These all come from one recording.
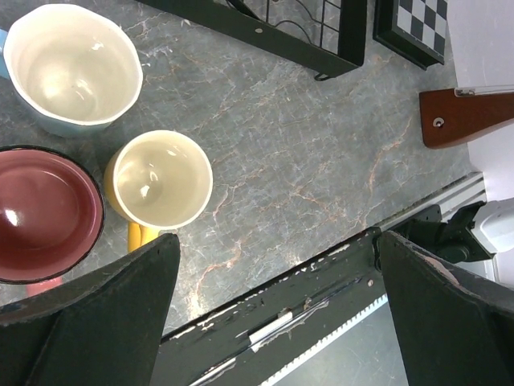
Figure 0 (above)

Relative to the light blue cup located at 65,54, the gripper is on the right.
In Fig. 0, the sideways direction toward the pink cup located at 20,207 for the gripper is left.
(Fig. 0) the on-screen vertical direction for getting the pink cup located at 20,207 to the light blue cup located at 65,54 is up
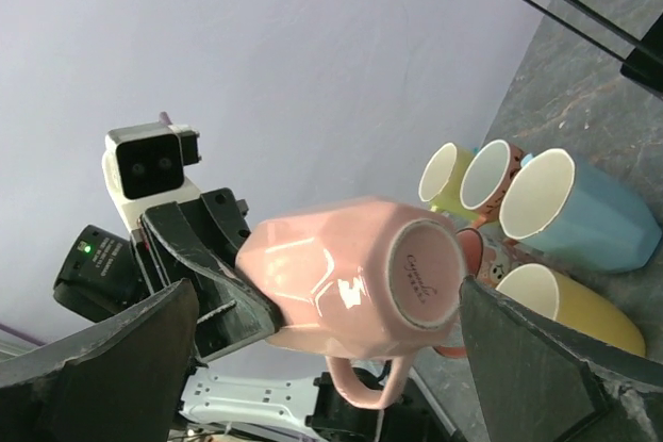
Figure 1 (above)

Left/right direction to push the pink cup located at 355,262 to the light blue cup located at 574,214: right.
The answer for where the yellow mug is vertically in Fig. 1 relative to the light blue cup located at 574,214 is down.
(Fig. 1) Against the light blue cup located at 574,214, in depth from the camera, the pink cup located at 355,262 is closer.
